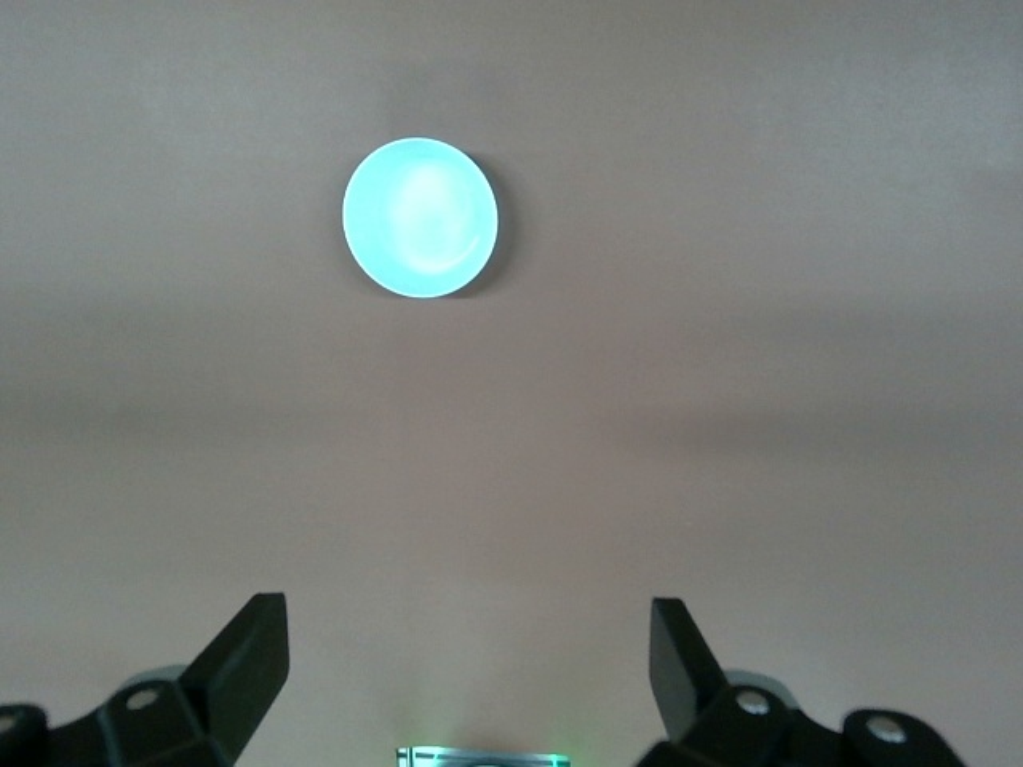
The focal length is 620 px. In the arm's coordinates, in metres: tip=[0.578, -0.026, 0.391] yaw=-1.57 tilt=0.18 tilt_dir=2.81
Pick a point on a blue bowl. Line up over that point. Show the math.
Blue bowl: at (421, 206)
Spot straight below the gripper: (524, 327)
Error right in the image: about -0.085 m
Error up in the image: about 0.102 m
Image right, in the arm's axes = (cos(yaw), sin(yaw)) = (cos(-1.57), sin(-1.57)) = (0.001, -1.000)
Image up, in the arm's axes = (-sin(yaw), cos(yaw)) = (1.000, 0.001)
Move = error right * image right + error up * image up = -0.085 * (0.001, -1.000) + 0.102 * (1.000, 0.001) = (0.102, 0.085) m
Goal = tip + move = (0.578, -0.026) + (0.102, 0.085) = (0.680, 0.059) m
Distance to move = sqrt(0.102^2 + 0.085^2) = 0.133 m
Already lined up (within 0.02 m)? 0.133 >= 0.02, so no
